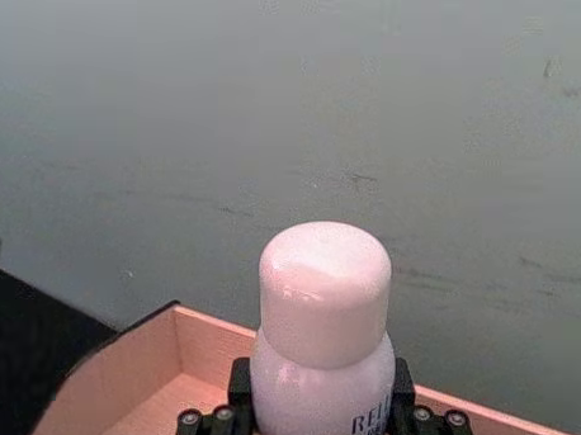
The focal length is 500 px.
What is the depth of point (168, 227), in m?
0.46
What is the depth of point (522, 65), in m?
0.25
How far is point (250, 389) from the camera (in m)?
0.14
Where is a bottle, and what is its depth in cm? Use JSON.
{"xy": [322, 358], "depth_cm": 12.3}
